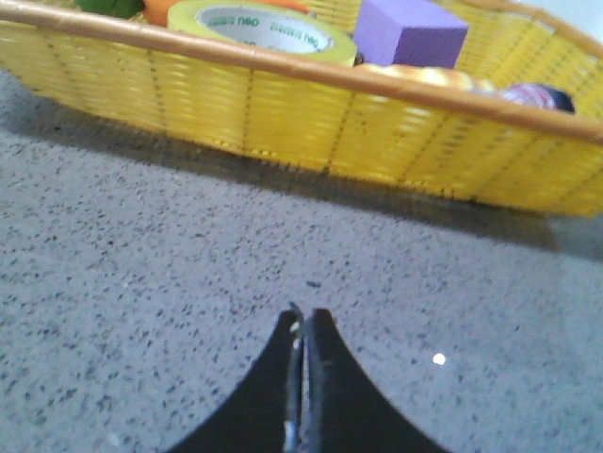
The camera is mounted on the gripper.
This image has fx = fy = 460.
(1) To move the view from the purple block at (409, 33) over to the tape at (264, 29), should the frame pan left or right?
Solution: left
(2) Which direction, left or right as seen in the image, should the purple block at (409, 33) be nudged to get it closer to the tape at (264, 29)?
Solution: left
